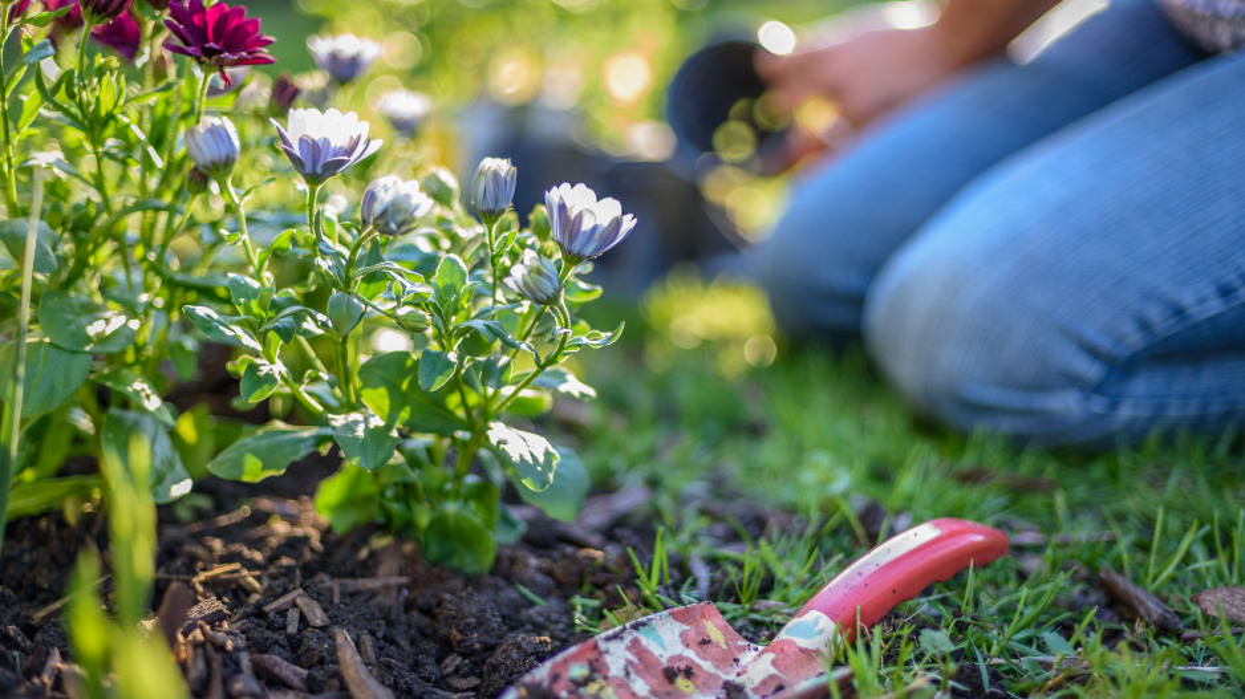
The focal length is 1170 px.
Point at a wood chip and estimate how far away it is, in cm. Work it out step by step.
Location: (1139, 601)
Edges: (1098, 572), (1179, 629)
Size in the image = sqrt((1179 - 1098)**2 + (629 - 572)**2) = 99 px
Real size ~ 5.2 cm
Depth = focal length * real size / size in the image = 1170 * 5.2 / 99 = 61.5 cm
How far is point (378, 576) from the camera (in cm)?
62.3
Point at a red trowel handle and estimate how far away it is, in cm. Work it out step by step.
Location: (904, 572)
Edges: (779, 633), (997, 529)
Size in the image = sqrt((997 - 779)**2 + (633 - 529)**2) = 242 px
Real size ~ 12.0 cm
Depth = focal length * real size / size in the image = 1170 * 12.0 / 242 = 58.0 cm
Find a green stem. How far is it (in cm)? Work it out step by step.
Location: (546, 362)
Edges: (499, 414), (570, 312)
Size in the image = sqrt((570 - 499)**2 + (414 - 312)**2) = 124 px
Real size ~ 5.7 cm
Depth = focal length * real size / size in the image = 1170 * 5.7 / 124 = 53.8 cm
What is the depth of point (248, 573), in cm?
60.0
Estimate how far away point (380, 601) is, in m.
0.608
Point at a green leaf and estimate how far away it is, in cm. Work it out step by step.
Location: (268, 451)
Edges: (209, 470), (332, 430)
Size in the image = sqrt((332 - 209)**2 + (470 - 430)**2) = 129 px
Real size ~ 6.4 cm
Depth = focal length * real size / size in the image = 1170 * 6.4 / 129 = 58.0 cm
